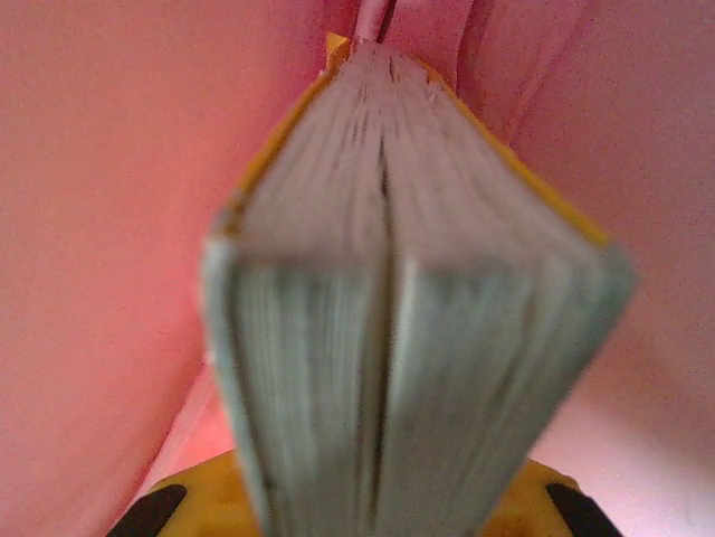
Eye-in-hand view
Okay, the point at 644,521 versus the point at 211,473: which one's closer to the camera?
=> the point at 211,473
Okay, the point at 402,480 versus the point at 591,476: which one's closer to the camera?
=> the point at 402,480
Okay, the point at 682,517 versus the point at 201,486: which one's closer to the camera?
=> the point at 201,486
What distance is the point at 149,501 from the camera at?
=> 0.06 metres
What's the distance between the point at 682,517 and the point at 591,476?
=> 0.03 metres
